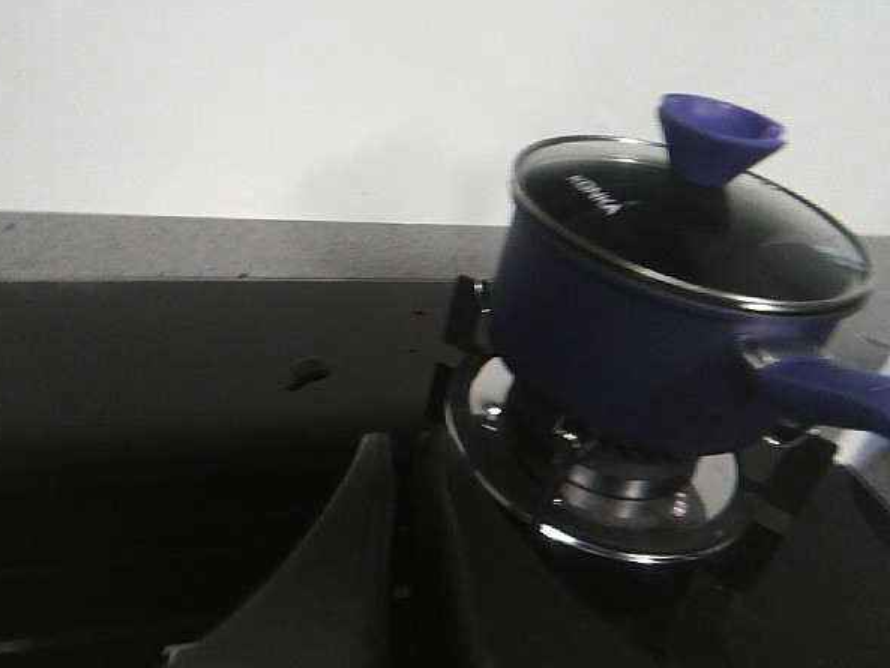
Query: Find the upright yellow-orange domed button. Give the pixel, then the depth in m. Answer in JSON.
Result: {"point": null, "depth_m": null}
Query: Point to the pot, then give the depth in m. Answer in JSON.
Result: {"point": [635, 324], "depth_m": 0.300}
